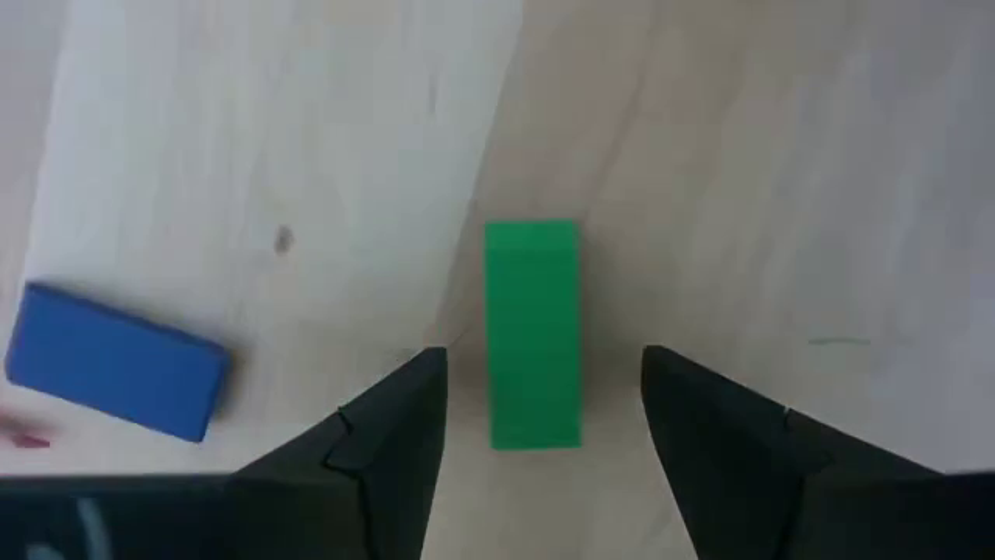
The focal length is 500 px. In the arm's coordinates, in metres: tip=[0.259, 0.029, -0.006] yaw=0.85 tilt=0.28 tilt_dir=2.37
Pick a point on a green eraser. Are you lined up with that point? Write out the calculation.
Green eraser: pixel (532, 333)
Spot straight below the gripper: (548, 372)
Gap right in the image ≈ -0.004 m
Gap up in the image ≈ 0.009 m
Image right, in the arm's axes = (cos(yaw), sin(yaw)) = (cos(0.85), sin(0.85)) = (0.660, 0.751)
Image up, in the arm's axes = (-sin(yaw), cos(yaw)) = (-0.751, 0.660)
Move = gap right × image right + gap up × image up = -0.004 × (0.660, 0.751) + 0.009 × (-0.751, 0.660) = (-0.009, 0.003) m
Goal = tip + move = (0.259, 0.029) + (-0.009, 0.003) = (0.250, 0.032) m
Length of the move = √((-0.009)² + 0.003²) = 0.009 m
Lined up (within 0.02 m)? 0.009 < 0.02, so yes
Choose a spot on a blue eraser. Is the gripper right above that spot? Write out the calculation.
Blue eraser: pixel (117, 381)
Spot straight below the gripper: (548, 372)
Gap right in the image ≈ -0.097 m
Gap up in the image ≈ -0.003 m
Image right, in the arm's axes = (cos(yaw), sin(yaw)) = (cos(0.85), sin(0.85)) = (0.660, 0.751)
Image up, in the arm's axes = (-sin(yaw), cos(yaw)) = (-0.751, 0.660)
Move = gap right × image right + gap up × image up = -0.097 × (0.660, 0.751) + (-0.003) × (-0.751, 0.660) = (-0.062, -0.075) m
Goal = tip + move = (0.259, 0.029) + (-0.062, -0.075) = (0.197, -0.046) m
Length of the move = √((-0.062)² + (-0.075)²) = 0.097 m
Lined up (within 0.02 m)? 0.097 ≥ 0.02, so no
